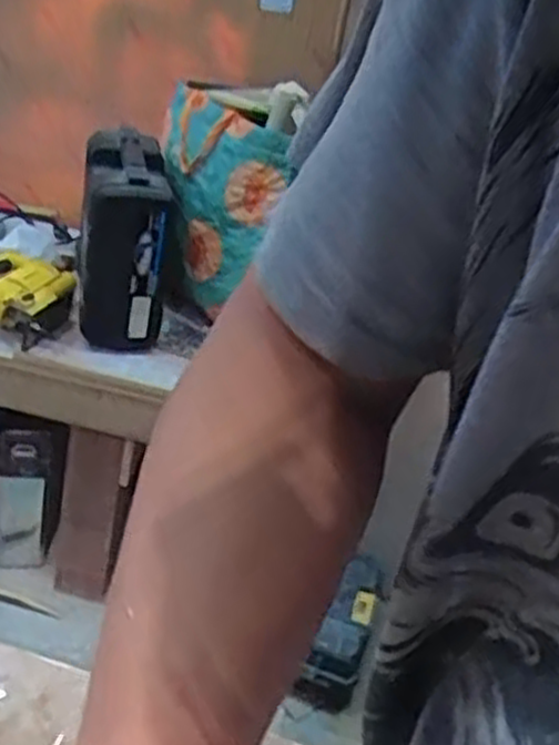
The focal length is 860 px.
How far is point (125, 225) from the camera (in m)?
1.420
